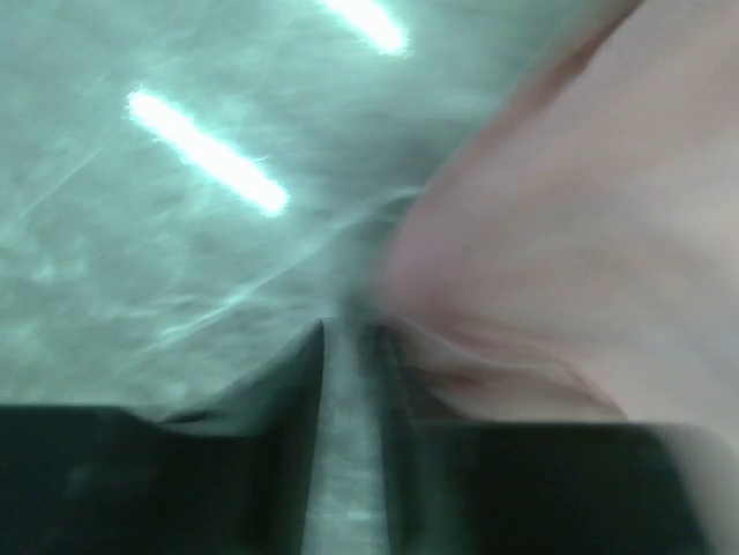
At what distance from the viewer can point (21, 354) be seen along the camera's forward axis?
0.569 feet

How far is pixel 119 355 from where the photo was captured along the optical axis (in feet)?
0.570

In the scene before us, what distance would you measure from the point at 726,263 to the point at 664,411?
0.064 metres

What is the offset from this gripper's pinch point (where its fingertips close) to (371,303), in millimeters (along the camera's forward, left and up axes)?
(17, -7, 9)

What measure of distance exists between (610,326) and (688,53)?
92 mm

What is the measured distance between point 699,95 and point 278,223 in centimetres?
14.0

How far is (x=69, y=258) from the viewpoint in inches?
6.28

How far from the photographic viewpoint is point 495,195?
5.92 inches

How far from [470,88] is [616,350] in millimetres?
111

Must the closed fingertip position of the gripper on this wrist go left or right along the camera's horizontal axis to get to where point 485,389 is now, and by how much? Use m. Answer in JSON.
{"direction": "right", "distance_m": 0.052}

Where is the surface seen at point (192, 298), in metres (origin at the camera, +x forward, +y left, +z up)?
(0.165, 0.064, -0.007)

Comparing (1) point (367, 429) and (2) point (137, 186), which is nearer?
(2) point (137, 186)

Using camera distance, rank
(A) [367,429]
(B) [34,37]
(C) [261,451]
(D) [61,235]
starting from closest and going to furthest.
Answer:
(C) [261,451], (B) [34,37], (D) [61,235], (A) [367,429]

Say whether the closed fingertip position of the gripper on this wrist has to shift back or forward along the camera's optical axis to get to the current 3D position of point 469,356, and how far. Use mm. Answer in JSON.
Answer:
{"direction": "forward", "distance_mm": 22}

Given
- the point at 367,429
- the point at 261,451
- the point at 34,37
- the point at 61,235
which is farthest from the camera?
the point at 367,429

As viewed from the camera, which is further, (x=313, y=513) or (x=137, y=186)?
(x=313, y=513)

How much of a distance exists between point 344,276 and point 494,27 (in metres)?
0.092

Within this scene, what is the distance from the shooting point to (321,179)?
0.492 feet

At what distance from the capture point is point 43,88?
0.458 feet

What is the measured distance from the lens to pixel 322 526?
20.7cm

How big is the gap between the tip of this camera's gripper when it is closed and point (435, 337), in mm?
37

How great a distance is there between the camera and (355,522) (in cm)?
20.6

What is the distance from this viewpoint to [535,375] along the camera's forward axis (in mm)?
173

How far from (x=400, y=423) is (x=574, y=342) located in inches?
4.69

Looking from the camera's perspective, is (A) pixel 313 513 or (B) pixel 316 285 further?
(A) pixel 313 513

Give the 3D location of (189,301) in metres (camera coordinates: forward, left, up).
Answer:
(0.166, 0.065, -0.008)

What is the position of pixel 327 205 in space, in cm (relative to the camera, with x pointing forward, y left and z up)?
(15.3, 1.4, 2.5)
